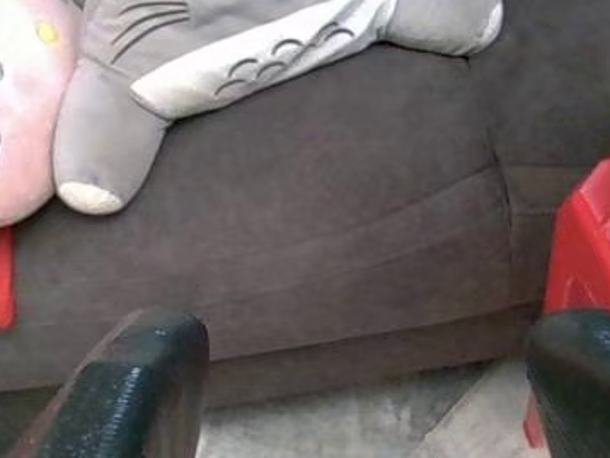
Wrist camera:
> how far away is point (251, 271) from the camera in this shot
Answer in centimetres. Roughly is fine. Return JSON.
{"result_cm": 67}
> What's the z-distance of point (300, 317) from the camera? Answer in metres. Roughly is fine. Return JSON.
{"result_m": 0.70}
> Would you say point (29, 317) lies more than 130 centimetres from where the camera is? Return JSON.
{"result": false}
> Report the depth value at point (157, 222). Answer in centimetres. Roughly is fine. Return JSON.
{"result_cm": 67}
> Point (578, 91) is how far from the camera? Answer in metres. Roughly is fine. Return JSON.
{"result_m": 0.63}
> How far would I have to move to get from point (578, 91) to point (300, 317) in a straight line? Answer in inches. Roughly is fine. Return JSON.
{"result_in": 13}
